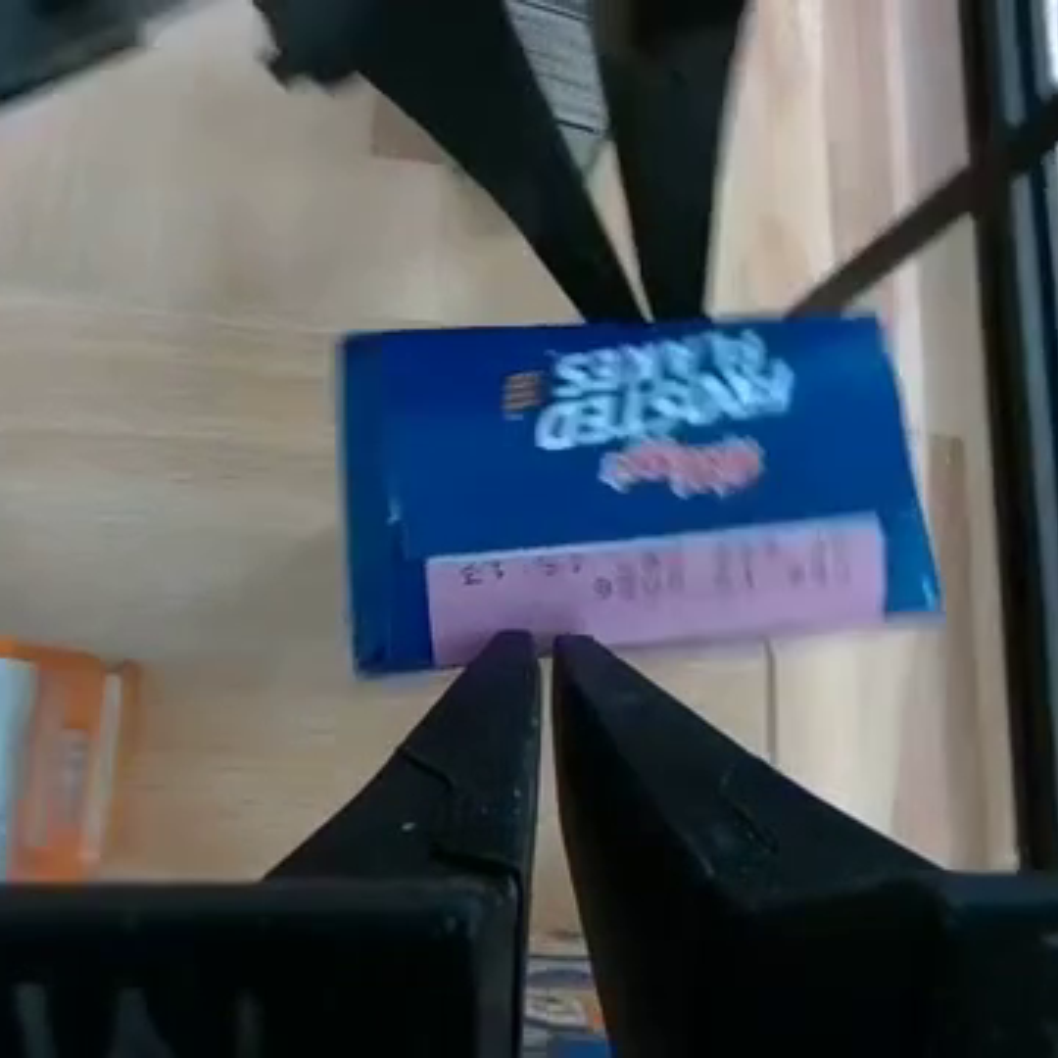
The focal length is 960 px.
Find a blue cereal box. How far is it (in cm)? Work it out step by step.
Pixel: (630, 483)
Endpoints: (345, 505), (907, 451)
Size in the image = sqrt((907 - 345)^2 + (505 - 451)^2) = 565 px
True size: about 6.9 cm
Depth = focal length * true size / size in the image = 960 * 6.9 / 565 = 11.7 cm
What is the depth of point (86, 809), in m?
0.181
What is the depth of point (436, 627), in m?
0.110
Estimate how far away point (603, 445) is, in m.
0.114
